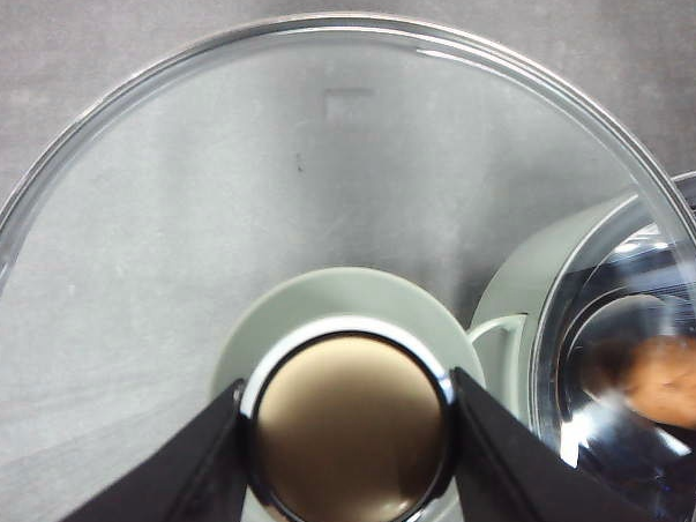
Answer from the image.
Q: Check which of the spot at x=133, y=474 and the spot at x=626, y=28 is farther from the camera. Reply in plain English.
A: That's the spot at x=626, y=28.
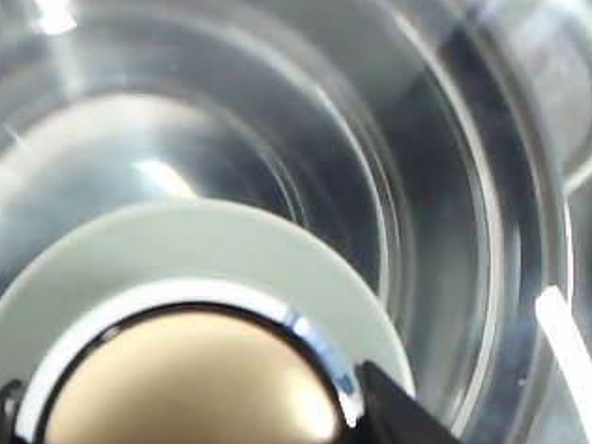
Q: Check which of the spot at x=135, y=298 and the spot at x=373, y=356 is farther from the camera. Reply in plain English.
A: That's the spot at x=373, y=356.
